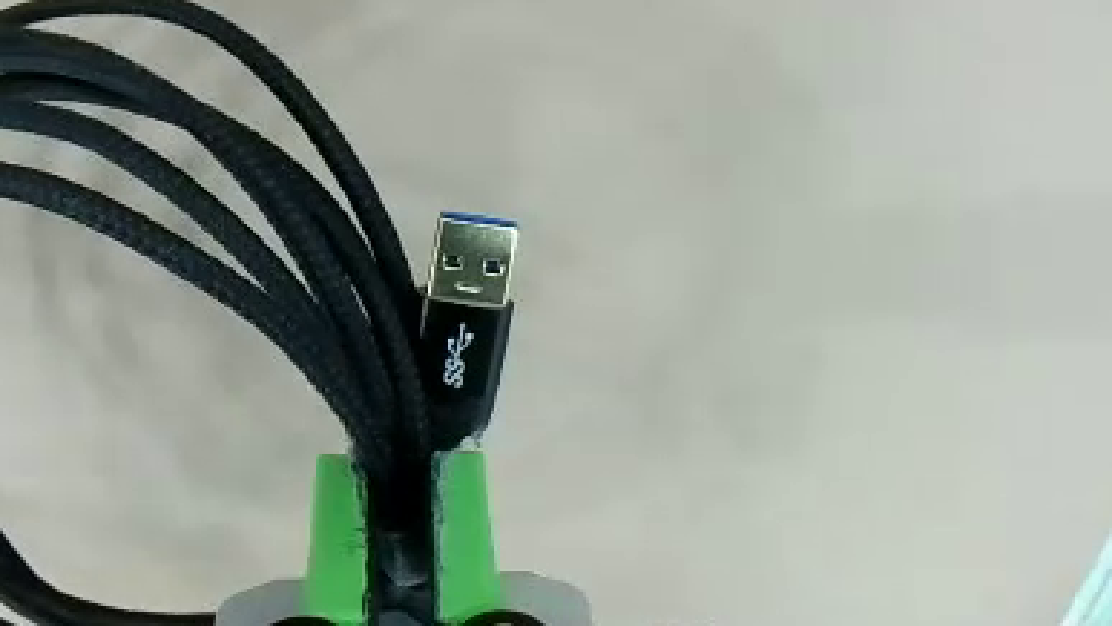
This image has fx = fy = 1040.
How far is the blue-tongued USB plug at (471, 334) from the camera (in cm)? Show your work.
Real size ~ 1.3 cm
Endpoints: (422, 327), (507, 339)
Apparent size = sqrt((507 - 422)**2 + (339 - 327)**2) = 86 px
Distance = focal length * real size / apparent size = 1040 * 1.3 / 86 = 15.7 cm
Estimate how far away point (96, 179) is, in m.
0.246
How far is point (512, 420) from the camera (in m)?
0.258
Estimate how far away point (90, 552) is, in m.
0.301
